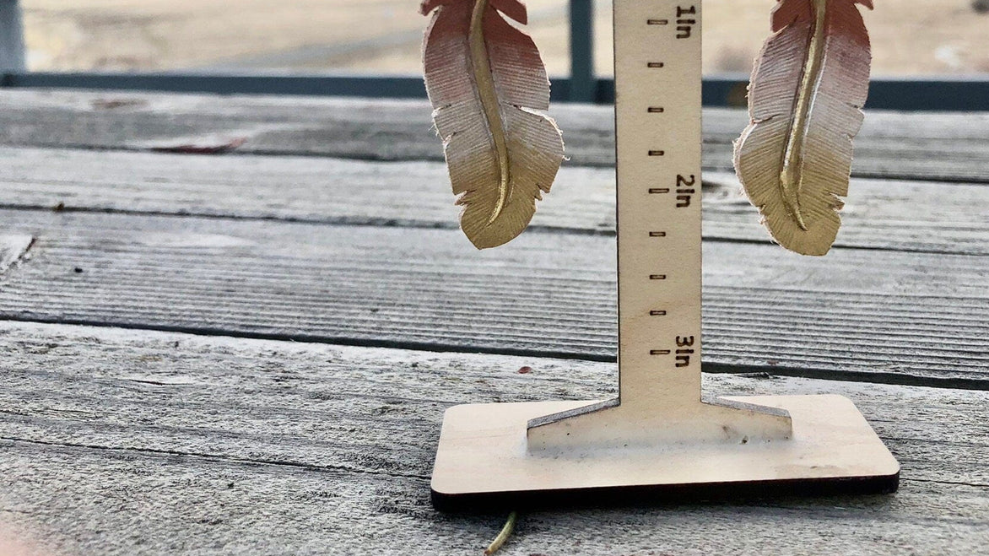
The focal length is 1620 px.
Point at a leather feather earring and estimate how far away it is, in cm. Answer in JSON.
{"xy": [488, 89], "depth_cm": 24.4}
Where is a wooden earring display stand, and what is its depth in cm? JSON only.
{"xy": [657, 102], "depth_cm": 24.3}
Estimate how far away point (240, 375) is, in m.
0.28
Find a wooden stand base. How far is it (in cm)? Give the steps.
Position in the image: (655, 467)
Edge pixels: (432, 472), (893, 456)
Span in pixels = sqrt((893 - 432)**2 + (472 - 456)**2) = 461 px
Real span ~ 6.8 cm
Depth = focal length * real span / span in pixels = 1620 * 6.8 / 461 = 23.9 cm
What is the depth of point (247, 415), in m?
0.26
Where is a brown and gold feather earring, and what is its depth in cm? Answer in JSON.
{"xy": [806, 91], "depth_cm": 24.8}
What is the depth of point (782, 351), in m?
0.29
